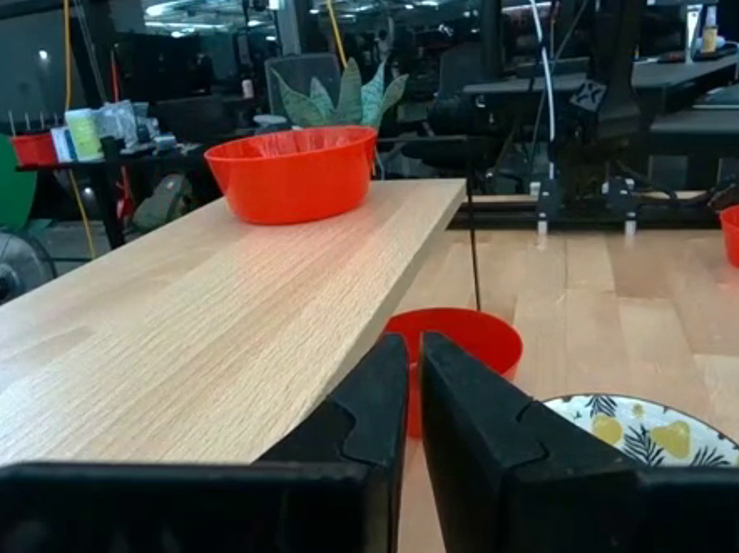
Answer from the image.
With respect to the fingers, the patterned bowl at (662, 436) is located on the right.
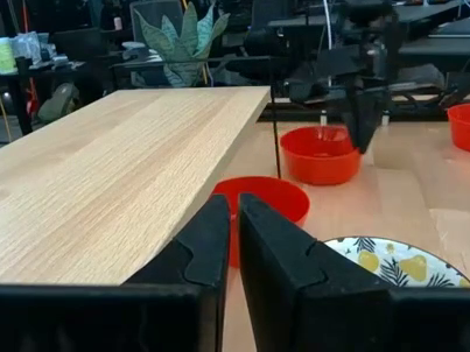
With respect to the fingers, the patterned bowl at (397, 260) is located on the right.
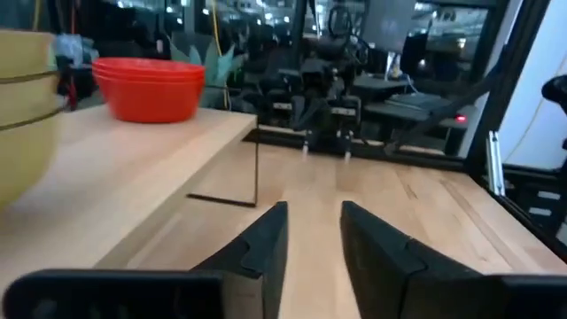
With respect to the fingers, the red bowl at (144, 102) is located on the left.
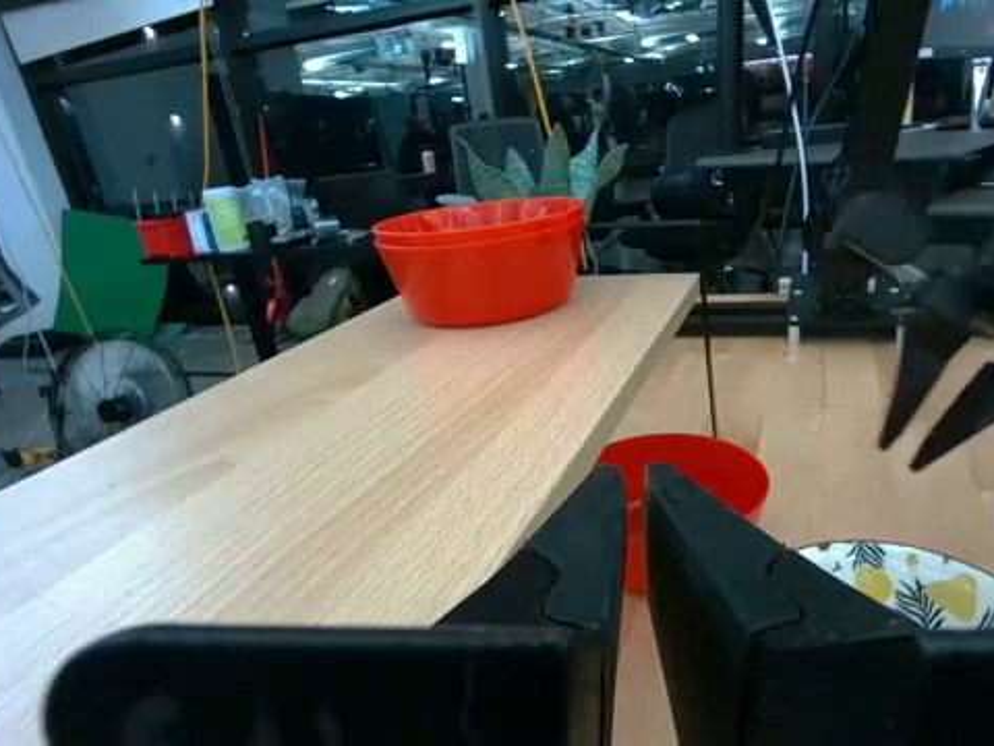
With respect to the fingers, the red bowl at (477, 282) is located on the left.
